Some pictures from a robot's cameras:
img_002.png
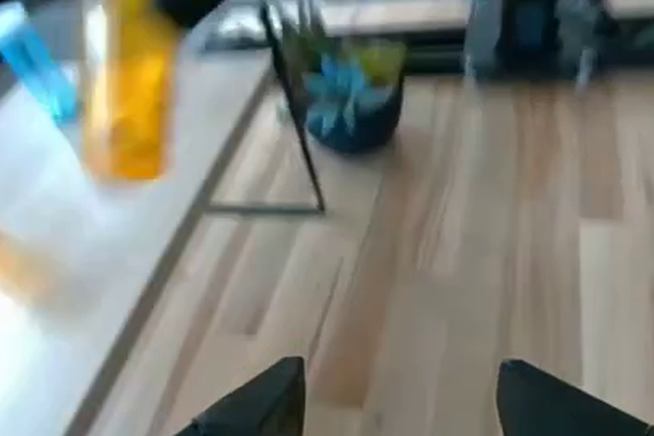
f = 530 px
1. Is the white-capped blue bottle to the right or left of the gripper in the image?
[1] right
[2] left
[2] left
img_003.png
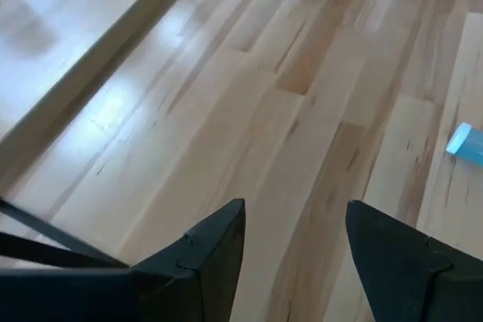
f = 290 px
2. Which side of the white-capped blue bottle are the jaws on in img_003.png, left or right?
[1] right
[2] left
[2] left
